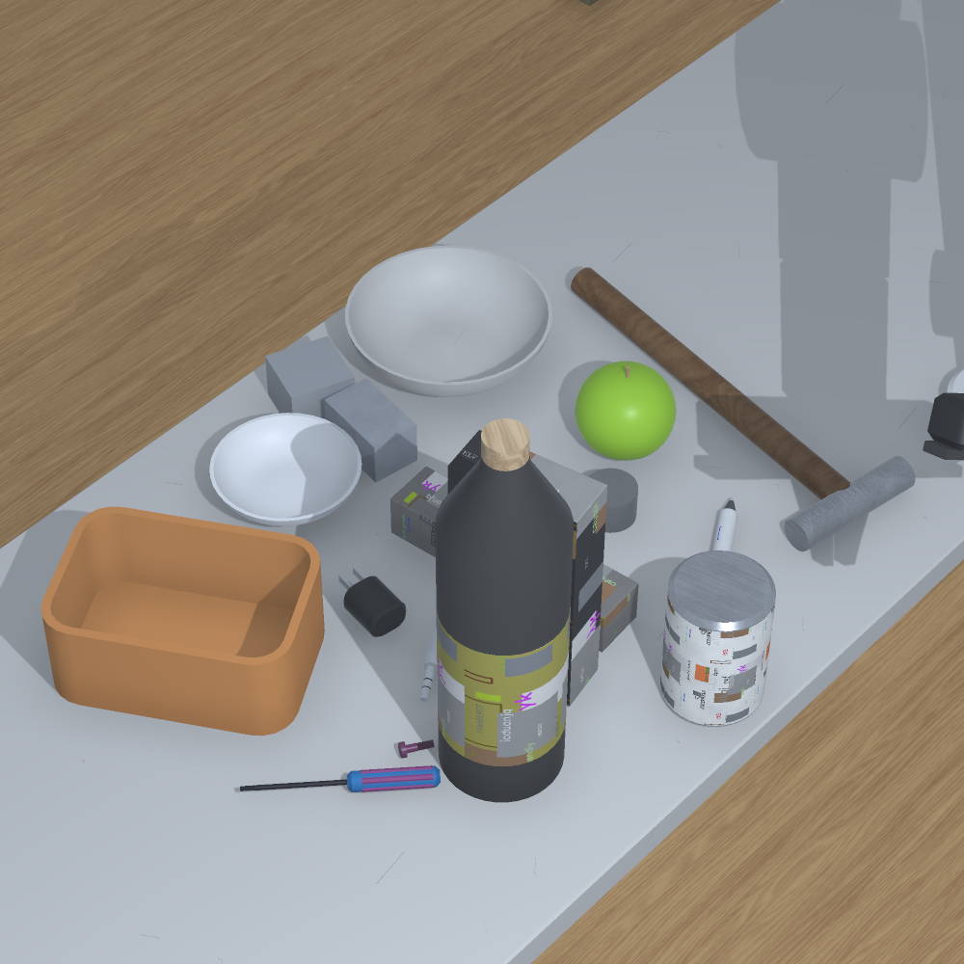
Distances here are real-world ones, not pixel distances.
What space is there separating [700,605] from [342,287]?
1.76 metres

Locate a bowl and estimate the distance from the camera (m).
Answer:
[285, 468], 2.022 m

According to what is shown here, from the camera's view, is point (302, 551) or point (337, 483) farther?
point (337, 483)

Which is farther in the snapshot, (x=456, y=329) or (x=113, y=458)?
(x=113, y=458)

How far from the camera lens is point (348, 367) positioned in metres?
2.05

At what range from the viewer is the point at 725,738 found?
1845 millimetres

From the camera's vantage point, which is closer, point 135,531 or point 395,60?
point 135,531

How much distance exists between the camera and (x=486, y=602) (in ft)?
5.45

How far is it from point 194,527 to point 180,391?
4.846 feet

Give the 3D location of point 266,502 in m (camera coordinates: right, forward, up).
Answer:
(-0.163, 1.997, -0.016)

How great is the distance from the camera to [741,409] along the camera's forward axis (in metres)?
2.04

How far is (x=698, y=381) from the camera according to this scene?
206.7cm

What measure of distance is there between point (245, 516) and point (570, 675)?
0.946 feet

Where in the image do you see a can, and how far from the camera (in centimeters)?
(716,637), 178.0 centimeters

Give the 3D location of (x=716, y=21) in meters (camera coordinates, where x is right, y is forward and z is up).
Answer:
(0.347, 3.895, 0.681)

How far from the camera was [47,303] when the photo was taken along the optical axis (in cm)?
345.8

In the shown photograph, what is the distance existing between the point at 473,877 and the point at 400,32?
2.31 meters

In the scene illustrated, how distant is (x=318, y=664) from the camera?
189.1 centimetres

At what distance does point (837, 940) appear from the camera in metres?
2.77
